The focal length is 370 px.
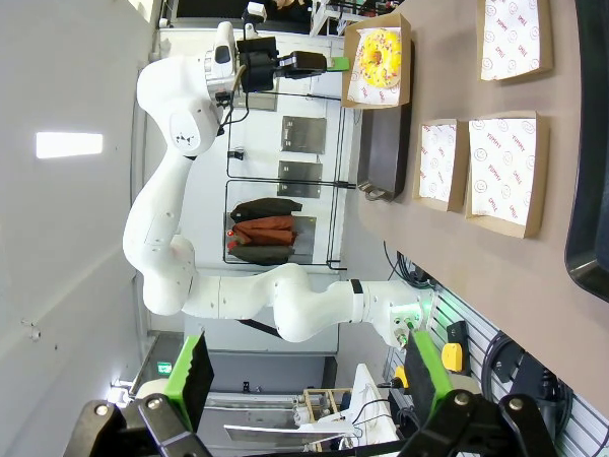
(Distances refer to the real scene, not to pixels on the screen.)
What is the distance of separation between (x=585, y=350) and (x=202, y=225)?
4.438 metres

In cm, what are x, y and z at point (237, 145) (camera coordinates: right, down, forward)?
(-82.6, -101.8, 439.0)

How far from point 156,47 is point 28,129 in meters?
2.907

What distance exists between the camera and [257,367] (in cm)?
454.3

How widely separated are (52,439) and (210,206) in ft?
10.391

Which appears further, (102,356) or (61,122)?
(102,356)

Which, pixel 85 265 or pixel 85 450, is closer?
pixel 85 450

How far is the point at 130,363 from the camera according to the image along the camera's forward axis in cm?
389.7

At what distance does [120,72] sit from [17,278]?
2.464 m

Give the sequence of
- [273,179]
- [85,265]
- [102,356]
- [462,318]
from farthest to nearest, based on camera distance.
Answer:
[273,179] > [102,356] > [85,265] > [462,318]

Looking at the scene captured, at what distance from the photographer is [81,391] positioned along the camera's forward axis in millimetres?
2544

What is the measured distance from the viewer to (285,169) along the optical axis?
447.8cm

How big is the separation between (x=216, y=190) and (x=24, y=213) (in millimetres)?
2660

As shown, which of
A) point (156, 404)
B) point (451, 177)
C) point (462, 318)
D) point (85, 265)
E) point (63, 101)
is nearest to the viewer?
point (156, 404)

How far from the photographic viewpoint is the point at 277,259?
4304mm

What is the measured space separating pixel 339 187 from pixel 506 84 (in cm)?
416.3

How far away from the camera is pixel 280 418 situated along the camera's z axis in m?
3.464

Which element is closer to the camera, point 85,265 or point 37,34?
point 37,34

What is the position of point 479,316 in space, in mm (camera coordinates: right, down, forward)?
(366, 181, 694)

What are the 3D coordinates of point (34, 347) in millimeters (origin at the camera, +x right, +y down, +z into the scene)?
(-1821, 790, 1904)

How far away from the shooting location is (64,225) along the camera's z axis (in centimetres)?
243.4

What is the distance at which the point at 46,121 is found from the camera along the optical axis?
205.2cm

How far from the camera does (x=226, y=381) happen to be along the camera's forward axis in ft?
14.779
